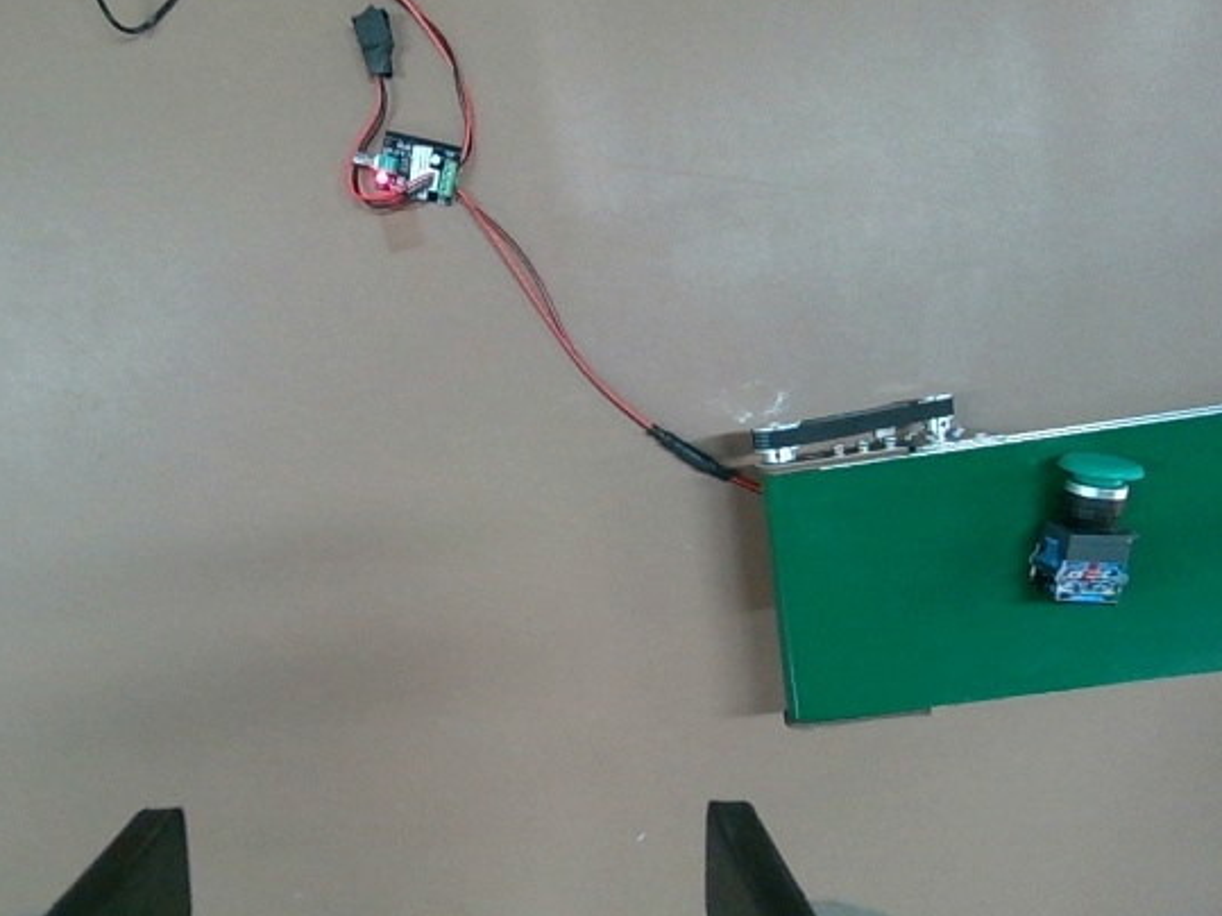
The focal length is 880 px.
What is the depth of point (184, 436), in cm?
58.0
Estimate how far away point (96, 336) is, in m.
0.574
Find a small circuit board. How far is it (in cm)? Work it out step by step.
Pixel: (422, 166)
Opposite edges: (373, 158), (457, 178)
Size in the image = √((457 - 373)² + (178 - 158)²) = 86 px
Actual size ≈ 5.3 cm
Distance = focal length × actual size / size in the image = 880 × 5.3 / 86 = 54.2 cm
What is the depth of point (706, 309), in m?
0.547
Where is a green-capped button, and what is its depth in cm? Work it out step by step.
Pixel: (1093, 470)
Opposite edges: (1066, 471), (1143, 471)
Size in the image = 1143 - 1066 = 77 px
Actual size ≈ 4.1 cm
Distance = focal length × actual size / size in the image = 880 × 4.1 / 77 = 46.9 cm
